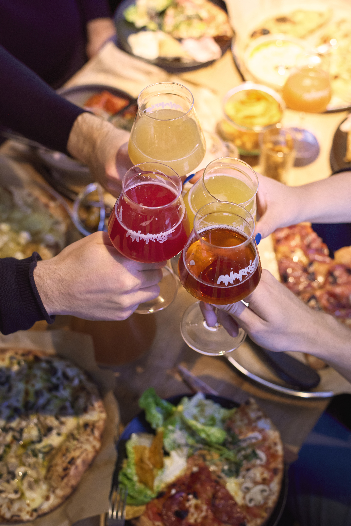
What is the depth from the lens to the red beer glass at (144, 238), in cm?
82.1
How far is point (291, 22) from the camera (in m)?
1.61
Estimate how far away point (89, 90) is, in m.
1.37
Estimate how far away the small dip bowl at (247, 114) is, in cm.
128.3
